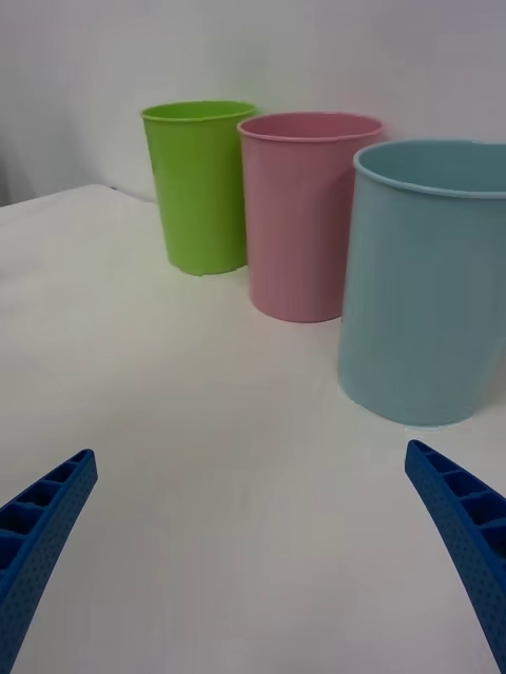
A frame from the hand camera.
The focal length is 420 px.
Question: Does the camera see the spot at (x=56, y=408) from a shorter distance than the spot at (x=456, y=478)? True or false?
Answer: false

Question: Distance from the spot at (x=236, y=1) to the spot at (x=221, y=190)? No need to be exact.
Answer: 10 in

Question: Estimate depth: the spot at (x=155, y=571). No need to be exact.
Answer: 12 in

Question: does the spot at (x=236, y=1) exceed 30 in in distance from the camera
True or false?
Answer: false

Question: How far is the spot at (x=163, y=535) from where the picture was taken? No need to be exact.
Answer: 12 in

